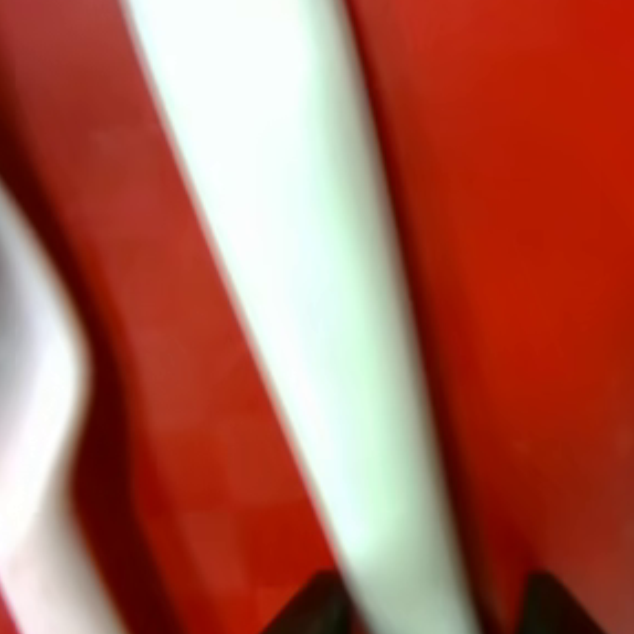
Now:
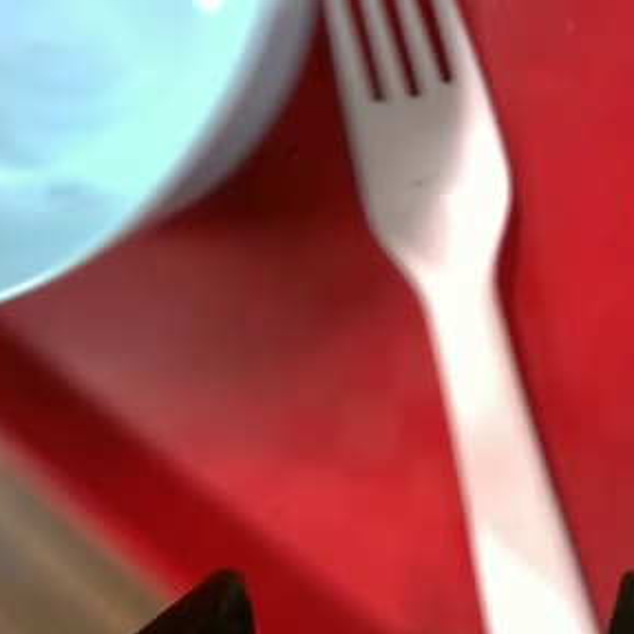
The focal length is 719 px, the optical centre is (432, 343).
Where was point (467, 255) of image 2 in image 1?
[34, 464]
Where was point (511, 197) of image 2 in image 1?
[87, 375]
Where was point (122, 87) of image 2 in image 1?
out of view
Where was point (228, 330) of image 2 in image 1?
out of view
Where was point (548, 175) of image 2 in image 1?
[135, 351]
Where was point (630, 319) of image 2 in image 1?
[274, 539]
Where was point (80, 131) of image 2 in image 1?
out of view
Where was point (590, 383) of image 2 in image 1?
[232, 621]
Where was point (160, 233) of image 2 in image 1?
out of view
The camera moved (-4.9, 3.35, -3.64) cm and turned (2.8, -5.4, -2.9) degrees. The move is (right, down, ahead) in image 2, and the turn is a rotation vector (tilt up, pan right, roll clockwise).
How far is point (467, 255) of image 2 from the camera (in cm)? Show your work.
In image 1: (34, 464)
Lens distortion: small
Without the rotation = (34, 464) rotated by (-2.8, 5.4, 2.9) degrees = (109, 476)
Disparity in x = 109 - 467 = -358 px
Pixels from centre = 109 - 432 = -323 px
Depth = (focal length · move right - pixels from centre · move ahead) / disparity = (719 · (-4.9) - (-323) · (-3.64)) / (-358) = (-3523.1 - 1175.72) / (-358) = -4698.82 / (-358) = 13.1 cm
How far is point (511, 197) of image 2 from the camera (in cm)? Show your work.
In image 1: (87, 375)
Lens distortion: small
Without the rotation = (87, 375) rotated by (-2.8, 5.4, 2.9) degrees = (164, 393)
Disparity in x = 164 - 511 = -347 px
Pixels from centre = 164 - 432 = -268 px
Depth = (focal length · move right - pixels from centre · move ahead) / disparity = (719 · (-4.9) - (-268) · (-3.64)) / (-347) = (-3523.1 - 975.52) / (-347) = -4498.62 / (-347) = 13.0 cm
